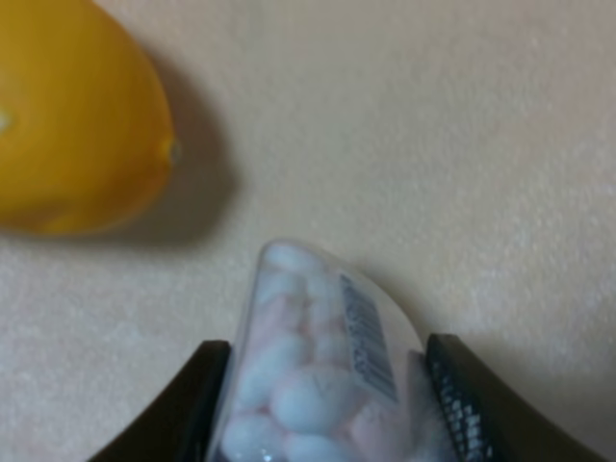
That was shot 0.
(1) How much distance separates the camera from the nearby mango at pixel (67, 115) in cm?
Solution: 10.4 centimeters
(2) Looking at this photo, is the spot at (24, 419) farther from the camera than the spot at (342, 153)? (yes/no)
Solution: yes
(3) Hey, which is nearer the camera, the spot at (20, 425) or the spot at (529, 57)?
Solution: the spot at (529, 57)
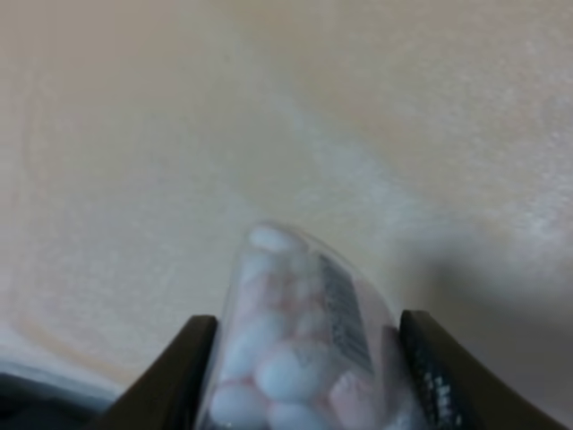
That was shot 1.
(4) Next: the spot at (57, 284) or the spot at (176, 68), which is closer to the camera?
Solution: the spot at (176, 68)
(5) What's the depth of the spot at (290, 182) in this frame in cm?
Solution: 23.5 centimeters
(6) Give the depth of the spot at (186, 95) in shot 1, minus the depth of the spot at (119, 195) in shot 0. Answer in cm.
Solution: 11.2 centimeters
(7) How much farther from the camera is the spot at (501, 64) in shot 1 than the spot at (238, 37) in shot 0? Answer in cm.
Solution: 7.0 centimeters
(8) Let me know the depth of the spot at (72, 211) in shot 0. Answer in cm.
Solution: 11.2 centimeters
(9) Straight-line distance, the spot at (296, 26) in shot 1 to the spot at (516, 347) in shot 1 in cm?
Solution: 17.0 centimeters
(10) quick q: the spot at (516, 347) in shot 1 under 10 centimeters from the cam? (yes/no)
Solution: no
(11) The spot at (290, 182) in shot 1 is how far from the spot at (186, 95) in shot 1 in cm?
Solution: 5.6 centimeters
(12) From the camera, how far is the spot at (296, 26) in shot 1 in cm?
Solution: 21.5 centimeters
